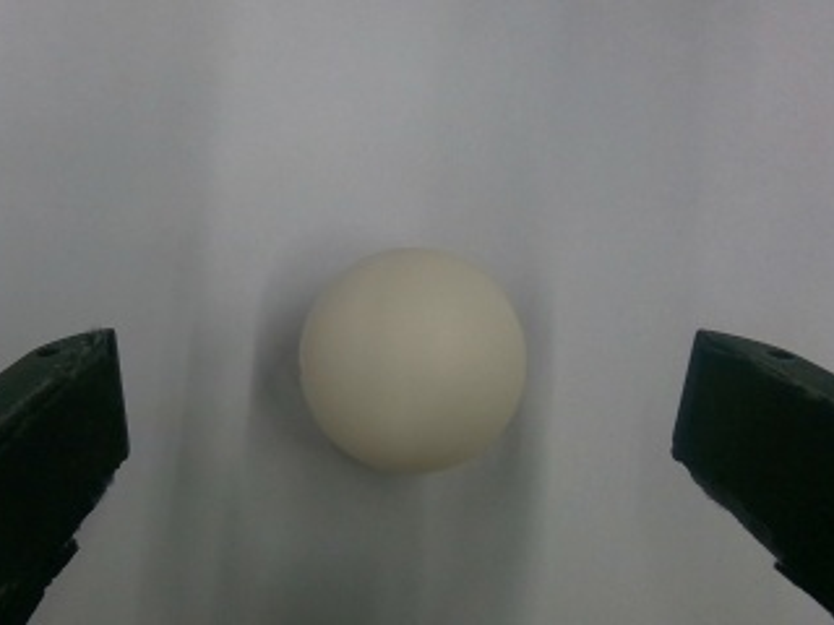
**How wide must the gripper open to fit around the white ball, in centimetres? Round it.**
A grasp on the white ball requires a jaw opening of about 4 centimetres.

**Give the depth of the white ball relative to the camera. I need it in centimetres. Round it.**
Relative to the camera, the white ball sits at a depth of 9 centimetres.

